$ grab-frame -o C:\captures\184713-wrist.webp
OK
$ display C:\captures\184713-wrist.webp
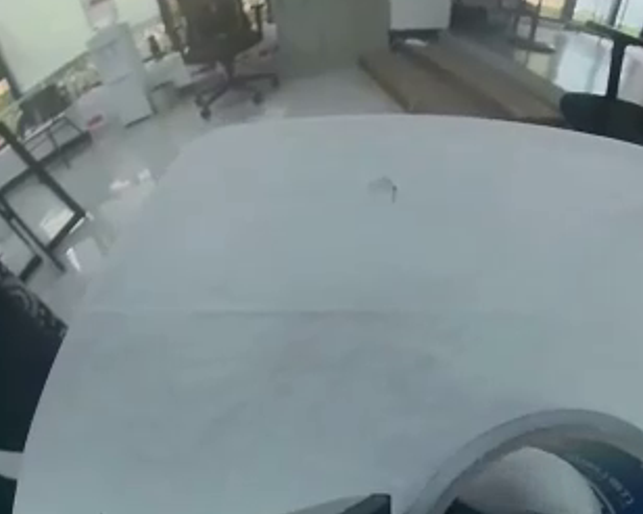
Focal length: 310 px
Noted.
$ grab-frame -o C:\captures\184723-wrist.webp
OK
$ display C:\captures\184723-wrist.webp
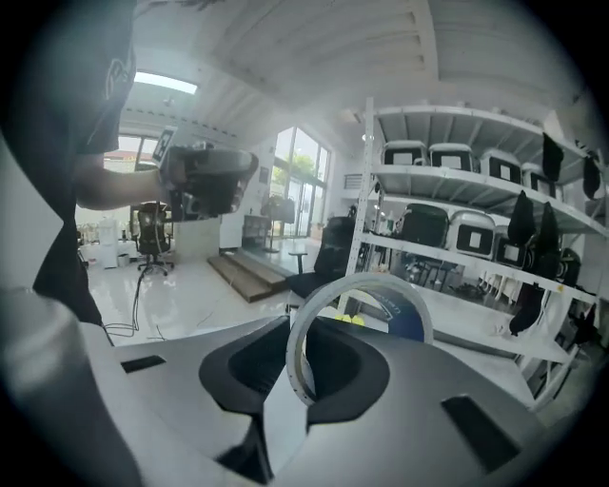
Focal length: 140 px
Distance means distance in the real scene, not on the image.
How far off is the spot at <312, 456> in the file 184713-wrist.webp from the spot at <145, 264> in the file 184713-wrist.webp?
approx. 7.5in

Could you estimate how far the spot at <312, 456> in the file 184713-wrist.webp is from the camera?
approx. 4.9in

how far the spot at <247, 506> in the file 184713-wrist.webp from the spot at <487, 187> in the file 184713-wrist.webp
approx. 9.8in

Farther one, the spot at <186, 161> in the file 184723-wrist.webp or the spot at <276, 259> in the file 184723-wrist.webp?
the spot at <276, 259> in the file 184723-wrist.webp

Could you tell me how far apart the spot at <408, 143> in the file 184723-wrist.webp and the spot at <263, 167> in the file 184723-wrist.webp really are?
approx. 146.0in

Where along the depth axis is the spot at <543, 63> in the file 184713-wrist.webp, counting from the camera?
approx. 71.4in

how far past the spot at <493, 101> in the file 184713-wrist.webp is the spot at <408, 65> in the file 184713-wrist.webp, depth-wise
approx. 29.7in

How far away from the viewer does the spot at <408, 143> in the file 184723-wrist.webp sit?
approx. 27.0in

